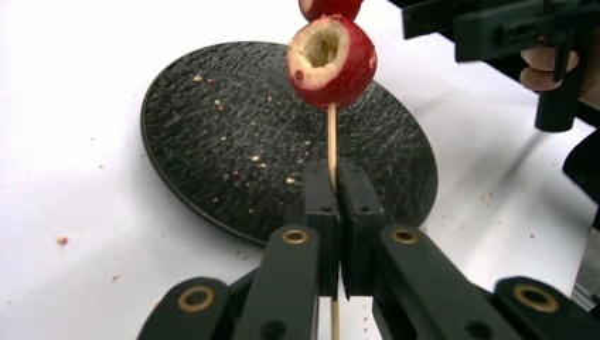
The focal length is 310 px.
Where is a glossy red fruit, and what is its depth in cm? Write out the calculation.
Pixel: (331, 55)
Edge pixels: (298, 94), (361, 31)
Apparent span = √((361 - 298)² + (94 - 31)²) = 89 px
Real span ≈ 2.6 cm
Distance = focal length × real span / apparent span = 310 × 2.6 / 89 = 9.1 cm
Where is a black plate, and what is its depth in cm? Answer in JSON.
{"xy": [232, 149], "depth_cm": 19.9}
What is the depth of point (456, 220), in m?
0.228
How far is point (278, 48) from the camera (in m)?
0.279
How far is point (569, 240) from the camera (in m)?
0.248
